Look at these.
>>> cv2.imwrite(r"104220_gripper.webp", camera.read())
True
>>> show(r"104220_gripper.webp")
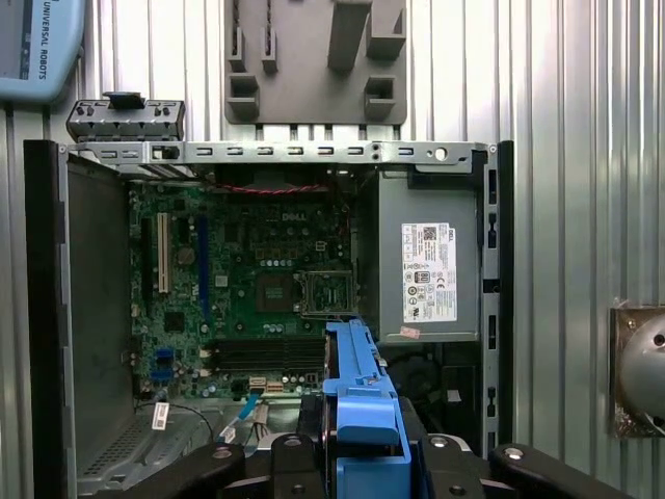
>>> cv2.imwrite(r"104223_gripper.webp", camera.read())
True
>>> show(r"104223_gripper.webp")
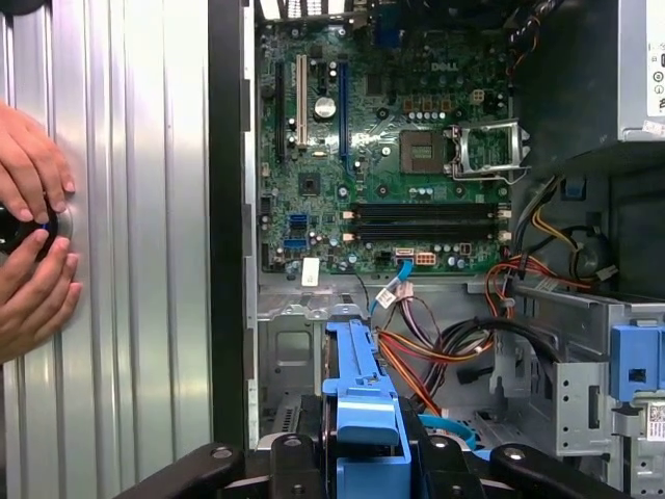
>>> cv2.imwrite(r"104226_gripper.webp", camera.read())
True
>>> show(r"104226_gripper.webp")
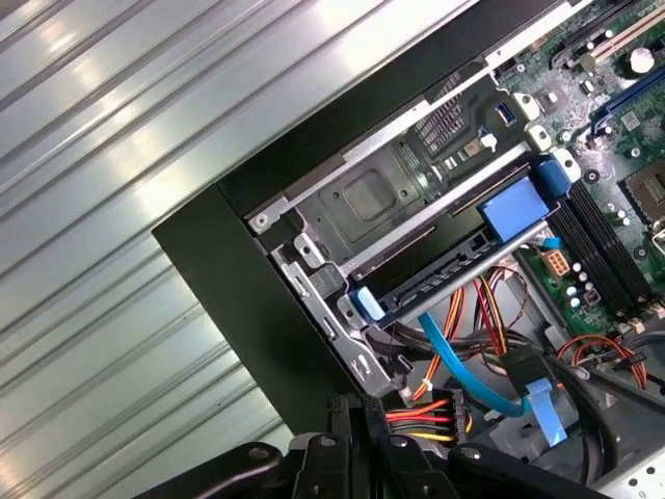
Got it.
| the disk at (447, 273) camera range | 20.4 centimeters |
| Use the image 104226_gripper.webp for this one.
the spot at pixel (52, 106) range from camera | 35.0 centimeters |
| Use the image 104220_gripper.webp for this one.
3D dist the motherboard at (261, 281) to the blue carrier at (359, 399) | 34.1 centimeters |
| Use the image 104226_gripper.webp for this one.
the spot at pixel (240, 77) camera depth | 35.1 centimeters |
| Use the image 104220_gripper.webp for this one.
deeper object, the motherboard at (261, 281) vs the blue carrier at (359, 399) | the motherboard |
